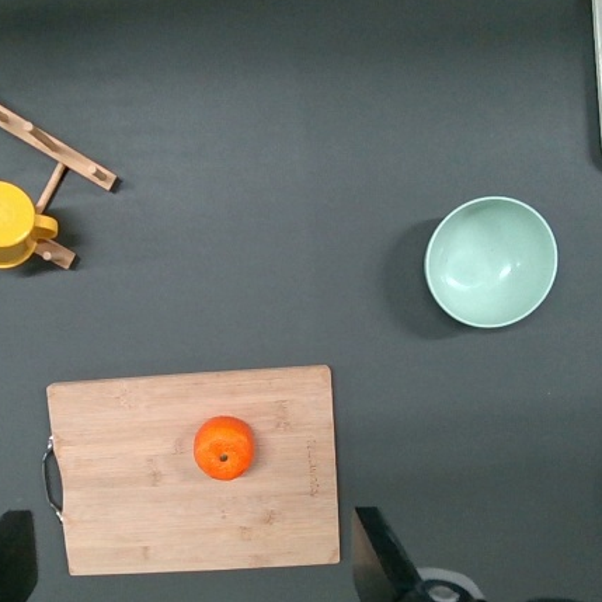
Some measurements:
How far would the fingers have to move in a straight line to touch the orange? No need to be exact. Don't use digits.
Four hundred eighteen millimetres
